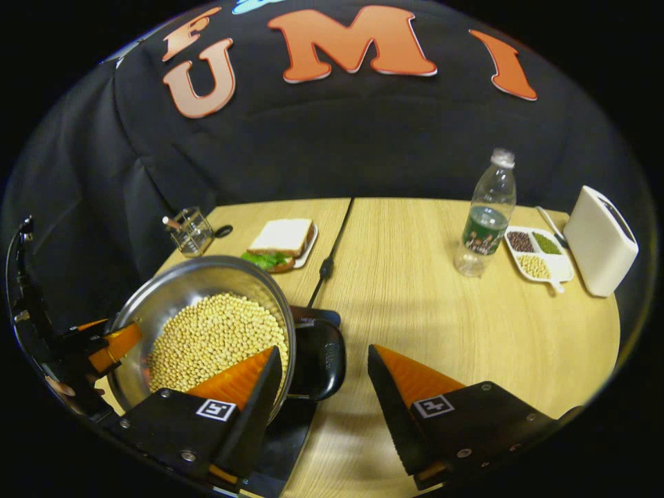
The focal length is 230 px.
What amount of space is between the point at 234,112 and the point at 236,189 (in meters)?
0.271

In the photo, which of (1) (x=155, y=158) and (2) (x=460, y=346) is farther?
(1) (x=155, y=158)

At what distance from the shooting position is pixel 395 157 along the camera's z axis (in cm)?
45.5

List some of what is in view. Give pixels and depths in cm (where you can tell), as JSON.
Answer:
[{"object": "white box", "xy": [600, 238]}, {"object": "black induction cooktop", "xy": [291, 426]}, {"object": "wooden table", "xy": [431, 311], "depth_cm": 23.1}, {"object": "plate", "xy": [308, 250], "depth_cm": 35.6}, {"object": "wire utensil holder", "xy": [190, 231]}, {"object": "water bottle", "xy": [485, 214]}]

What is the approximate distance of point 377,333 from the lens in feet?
0.731

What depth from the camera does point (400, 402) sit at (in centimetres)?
6.9

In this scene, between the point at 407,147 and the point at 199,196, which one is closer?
the point at 407,147

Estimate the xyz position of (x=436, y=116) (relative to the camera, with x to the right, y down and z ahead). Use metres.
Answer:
(0.226, -0.320, 0.354)

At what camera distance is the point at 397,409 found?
0.069 metres

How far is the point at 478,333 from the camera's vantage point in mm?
191

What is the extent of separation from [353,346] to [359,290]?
8.6 centimetres

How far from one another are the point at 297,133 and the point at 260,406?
0.553m

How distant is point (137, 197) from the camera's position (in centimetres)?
59.7

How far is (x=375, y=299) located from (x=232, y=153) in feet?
1.794

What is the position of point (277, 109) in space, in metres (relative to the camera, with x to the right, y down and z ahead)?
(-0.120, -0.370, 0.409)

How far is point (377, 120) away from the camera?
15.58 inches

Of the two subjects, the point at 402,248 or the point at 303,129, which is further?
the point at 303,129

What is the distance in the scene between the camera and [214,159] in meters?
0.521
